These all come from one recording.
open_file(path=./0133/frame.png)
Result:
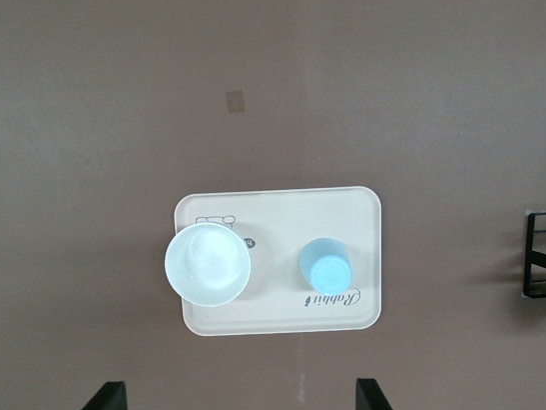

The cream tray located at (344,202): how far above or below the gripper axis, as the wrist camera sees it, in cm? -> Nudge it 8.2cm up.
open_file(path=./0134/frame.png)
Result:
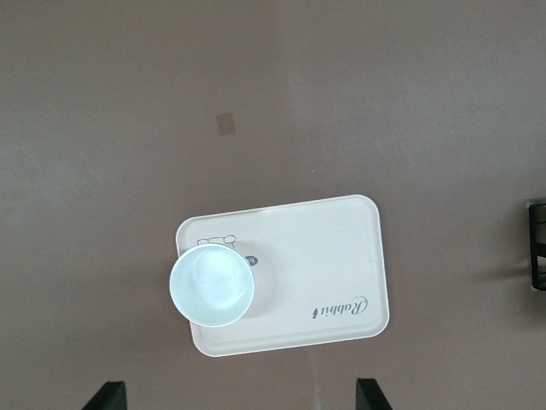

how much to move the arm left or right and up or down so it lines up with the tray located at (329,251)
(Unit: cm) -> 10.3cm to the right and 0.8cm up, then it's aligned.
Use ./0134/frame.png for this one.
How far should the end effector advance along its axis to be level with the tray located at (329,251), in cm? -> 42.3cm along the approach axis.
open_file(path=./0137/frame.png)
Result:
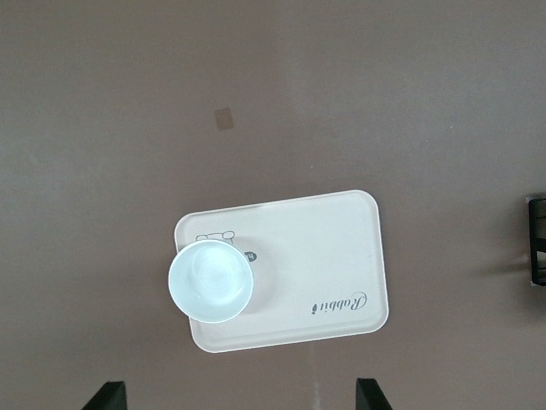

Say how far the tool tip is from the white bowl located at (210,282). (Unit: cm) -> It's 42.4cm.
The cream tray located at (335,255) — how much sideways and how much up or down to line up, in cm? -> Shift 11.2cm to the right and 0.2cm up.
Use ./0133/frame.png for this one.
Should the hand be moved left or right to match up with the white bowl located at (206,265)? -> Going by the photo, left.
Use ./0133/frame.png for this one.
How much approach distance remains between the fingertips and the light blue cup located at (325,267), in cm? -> Looks like 34.0cm.
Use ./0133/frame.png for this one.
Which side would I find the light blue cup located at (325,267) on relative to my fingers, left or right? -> Right, as far as I can tell.
